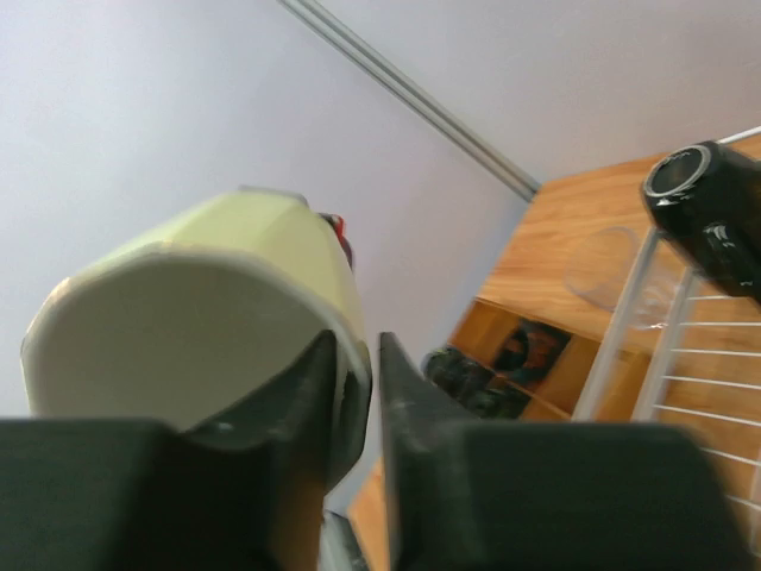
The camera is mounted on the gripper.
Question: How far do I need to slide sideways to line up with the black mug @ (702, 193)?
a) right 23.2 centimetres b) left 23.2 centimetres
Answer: a

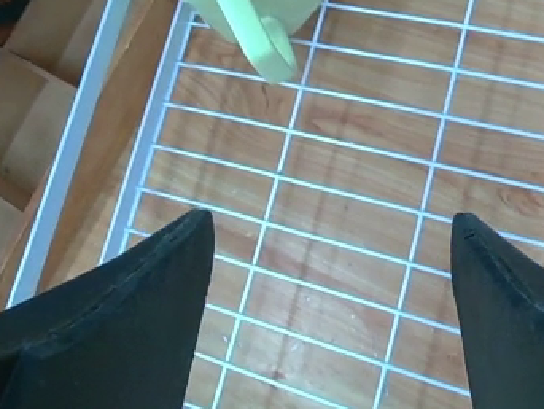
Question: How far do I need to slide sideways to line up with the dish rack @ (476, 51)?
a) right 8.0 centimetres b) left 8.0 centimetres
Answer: a

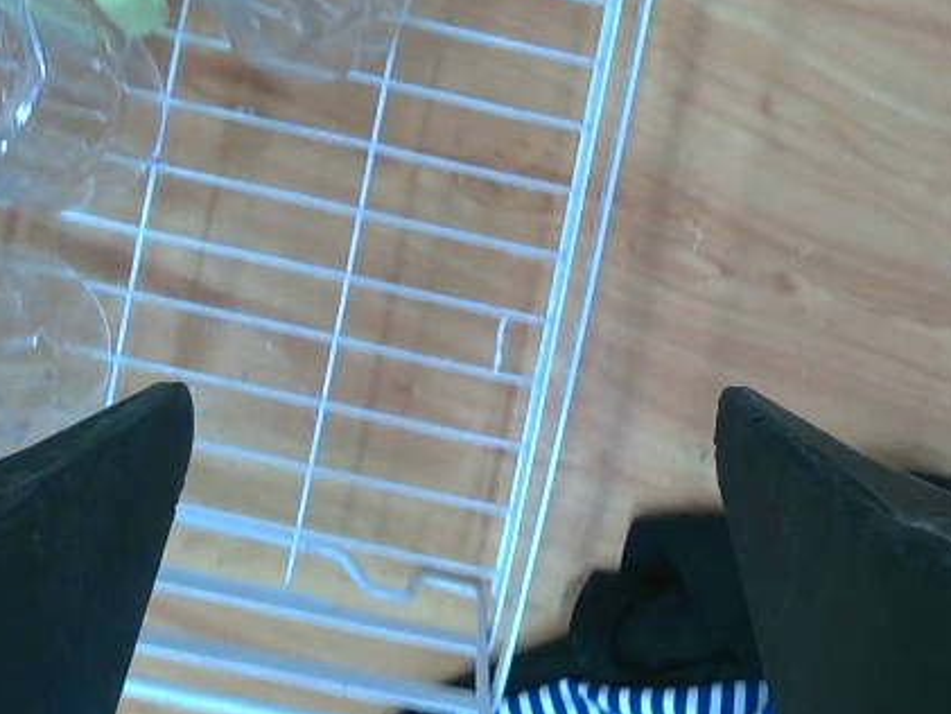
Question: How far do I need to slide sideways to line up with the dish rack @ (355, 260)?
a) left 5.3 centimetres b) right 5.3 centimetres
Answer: a

